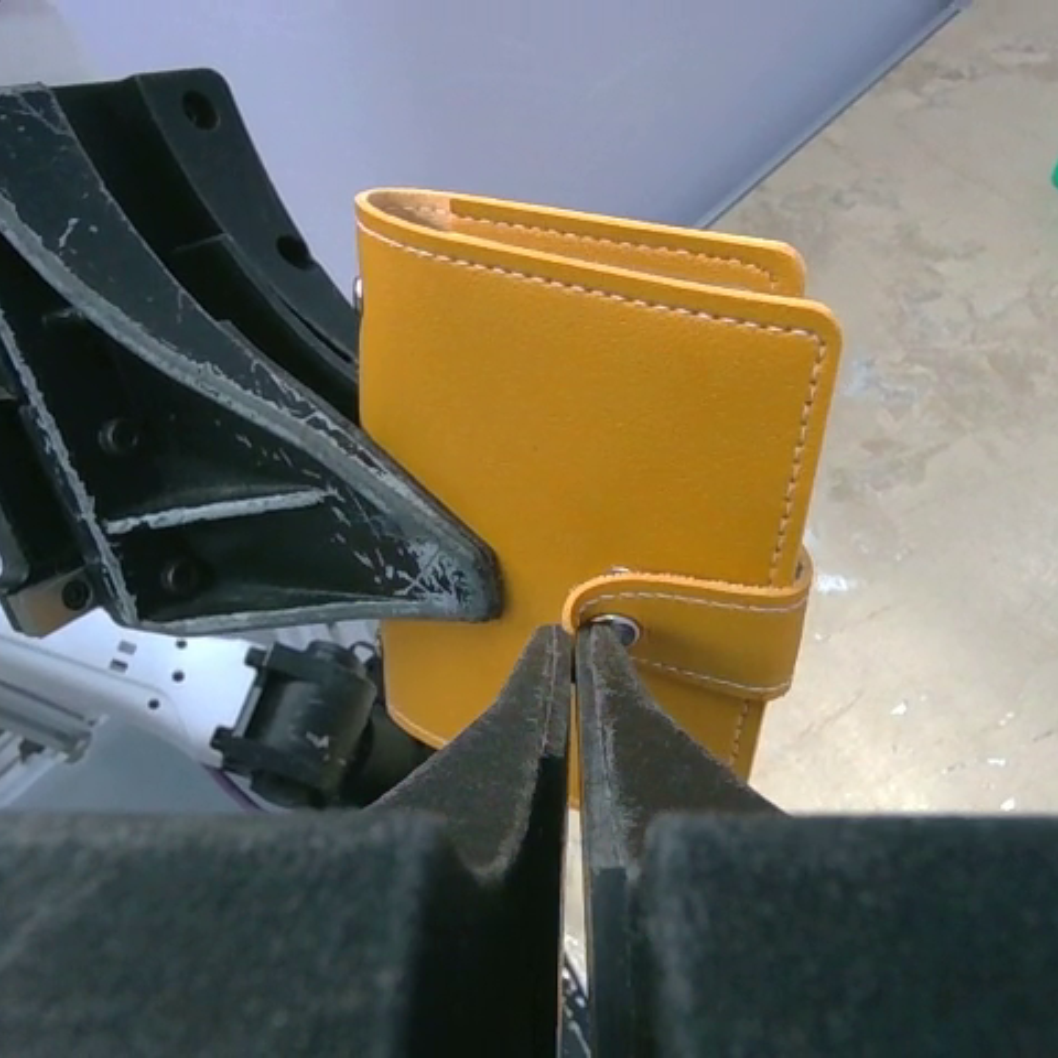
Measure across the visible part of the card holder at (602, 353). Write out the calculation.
Real span ≈ 6.6 cm
Edges: (405, 465), (806, 505)
Apparent span = √((806 - 405)² + (505 - 465)²) = 403 px
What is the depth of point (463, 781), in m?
0.086
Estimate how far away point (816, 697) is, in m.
0.529
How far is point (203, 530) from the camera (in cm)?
18.8
